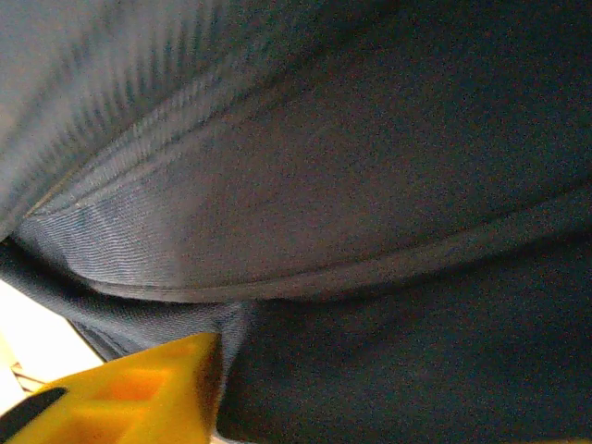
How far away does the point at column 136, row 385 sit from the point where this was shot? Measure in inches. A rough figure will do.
approximately 3 inches

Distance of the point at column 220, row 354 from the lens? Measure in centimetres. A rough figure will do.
approximately 9 centimetres

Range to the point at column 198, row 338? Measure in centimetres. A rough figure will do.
approximately 9 centimetres

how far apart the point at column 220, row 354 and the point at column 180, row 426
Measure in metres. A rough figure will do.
approximately 0.03 metres

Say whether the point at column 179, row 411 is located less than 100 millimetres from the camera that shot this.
yes

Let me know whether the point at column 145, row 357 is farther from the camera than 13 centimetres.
no

